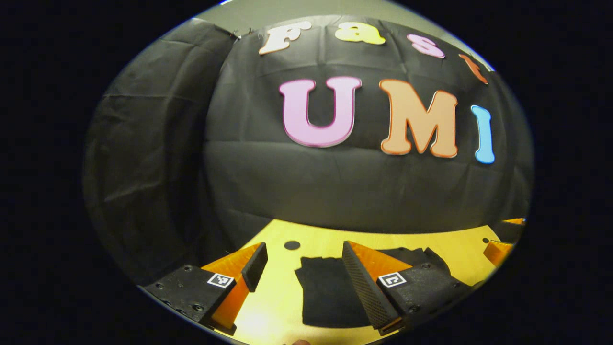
(1) Pick the nearer of pixel (402,204) and pixel (274,273). Answer in a sentence.
Solution: Pixel (274,273) sits closer.
(2) Is pixel (433,213) more remote from the camera than pixel (204,147)?
Solution: no
(3) What's the distance between pixel (219,230) and pixel (266,196) (cm)? Answer in a sentence.
Solution: I'd say 43.0 centimeters.
(4) I want to know how far pixel (266,196) is from the camera. Report lengths in cm. Answer in a sentence.
Solution: The depth is 59.6 centimeters.
(5) Could you estimate how far pixel (352,211) is from the camera (cm)? Tell me briefly.
Solution: Maybe 52.4 centimeters.
